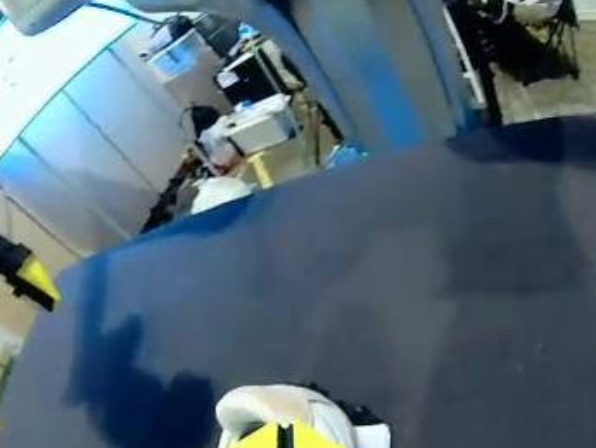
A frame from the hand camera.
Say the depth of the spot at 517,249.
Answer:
0.28 m
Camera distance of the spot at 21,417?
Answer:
0.49 m
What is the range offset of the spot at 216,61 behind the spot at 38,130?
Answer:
0.80 m
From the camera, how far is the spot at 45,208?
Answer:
1.76 m
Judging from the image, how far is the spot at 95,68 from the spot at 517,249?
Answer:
2.77 m
